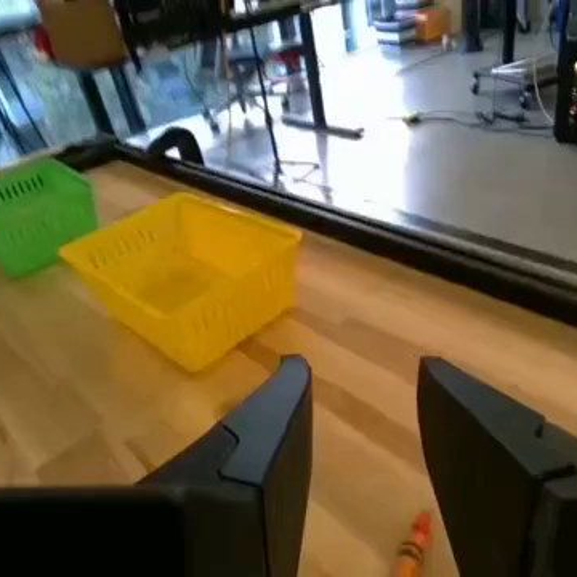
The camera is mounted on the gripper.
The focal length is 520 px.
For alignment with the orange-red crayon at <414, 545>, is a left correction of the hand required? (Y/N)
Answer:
N.
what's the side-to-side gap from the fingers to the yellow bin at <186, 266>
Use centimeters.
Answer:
Left 12.6 centimeters.
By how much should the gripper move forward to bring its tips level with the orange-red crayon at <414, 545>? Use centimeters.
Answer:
7.1 centimeters.
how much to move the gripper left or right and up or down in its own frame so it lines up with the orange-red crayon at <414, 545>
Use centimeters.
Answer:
Right 2.8 centimeters, down 12.2 centimeters.
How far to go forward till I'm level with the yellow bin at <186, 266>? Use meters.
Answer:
0.322 meters.
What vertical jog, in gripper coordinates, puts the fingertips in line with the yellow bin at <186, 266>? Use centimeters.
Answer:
Down 8.2 centimeters.
